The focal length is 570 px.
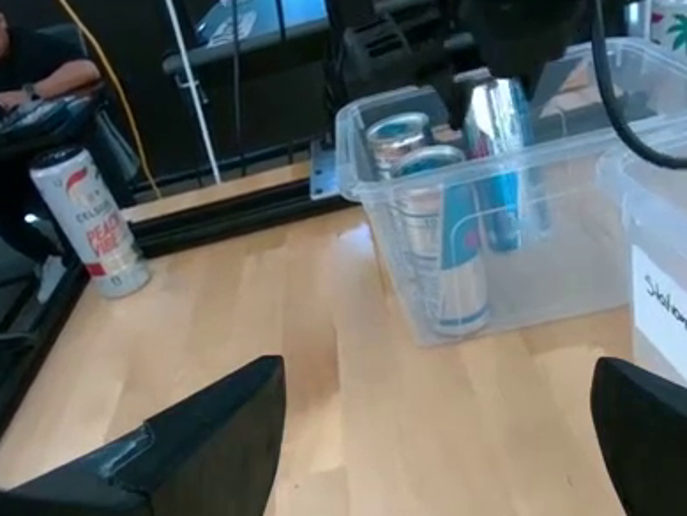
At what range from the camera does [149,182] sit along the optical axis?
2.554 metres

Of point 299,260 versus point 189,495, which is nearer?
point 189,495

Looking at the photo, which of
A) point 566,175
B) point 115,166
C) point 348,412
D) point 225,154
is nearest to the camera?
point 566,175

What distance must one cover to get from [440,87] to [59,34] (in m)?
2.398

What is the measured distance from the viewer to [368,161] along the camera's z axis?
441 mm

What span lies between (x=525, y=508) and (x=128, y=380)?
0.347 metres

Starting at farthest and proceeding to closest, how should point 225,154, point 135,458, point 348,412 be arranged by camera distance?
point 225,154, point 348,412, point 135,458

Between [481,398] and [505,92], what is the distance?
20.9 cm

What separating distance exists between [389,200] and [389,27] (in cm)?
11.0

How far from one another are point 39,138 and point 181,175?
0.887 m

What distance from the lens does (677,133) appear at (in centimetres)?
32.4

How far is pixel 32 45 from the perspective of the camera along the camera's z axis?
2.232m

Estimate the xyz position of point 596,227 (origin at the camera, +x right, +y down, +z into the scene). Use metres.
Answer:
(0.173, -0.021, 0.383)

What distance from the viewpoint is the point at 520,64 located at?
32.4 centimetres

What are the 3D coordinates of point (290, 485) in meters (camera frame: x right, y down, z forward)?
(-0.034, 0.146, 0.362)

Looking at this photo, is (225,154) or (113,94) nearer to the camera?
(225,154)

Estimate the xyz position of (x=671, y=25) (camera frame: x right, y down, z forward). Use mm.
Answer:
(304, -215, 521)

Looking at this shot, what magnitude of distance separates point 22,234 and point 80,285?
221.2 cm

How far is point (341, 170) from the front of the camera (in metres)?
0.397

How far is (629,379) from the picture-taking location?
0.088 m

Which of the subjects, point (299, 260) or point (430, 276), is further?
point (299, 260)

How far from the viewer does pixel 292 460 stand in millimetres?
379

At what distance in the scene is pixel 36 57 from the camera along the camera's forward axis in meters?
2.241
